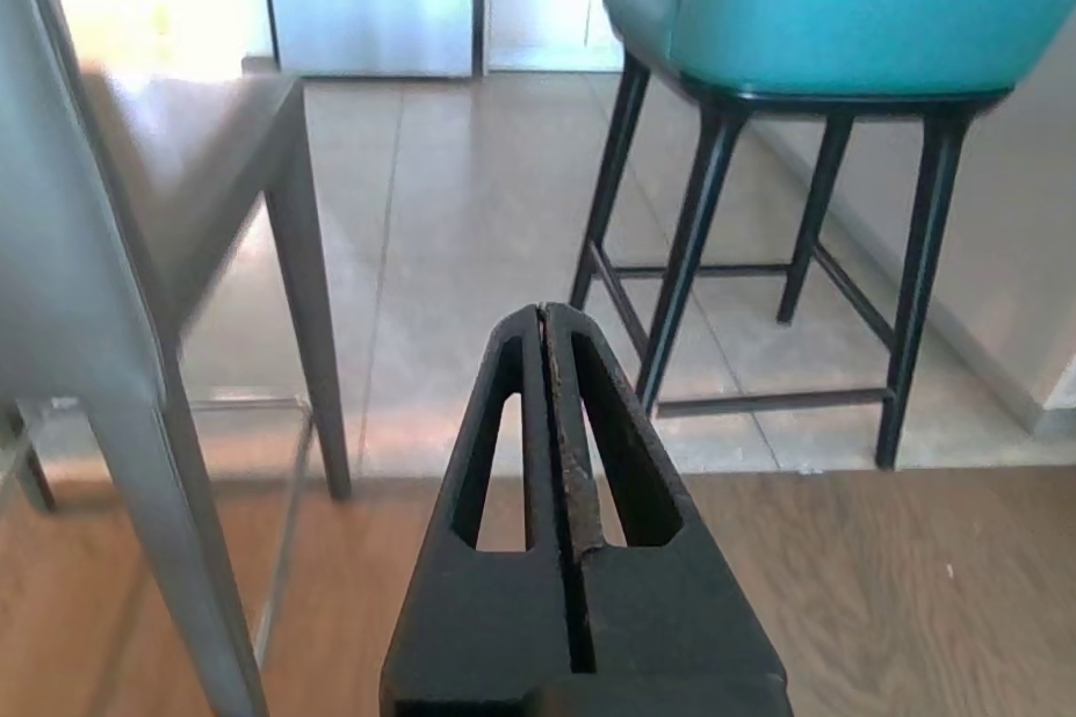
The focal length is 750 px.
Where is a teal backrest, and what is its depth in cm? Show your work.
Pixel: (903, 13)
Opposite edges: (679, 12), (1069, 12)
Size in pixels = 1069 - 679 = 390 px
Physical size ≈ 36.3 cm
Distance from the camera = focal length * physical size / size in pixels = 750 * 36.3 / 390 = 69.8 cm
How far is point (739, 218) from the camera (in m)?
1.737
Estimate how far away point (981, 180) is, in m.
1.174
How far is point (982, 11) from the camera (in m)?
0.685
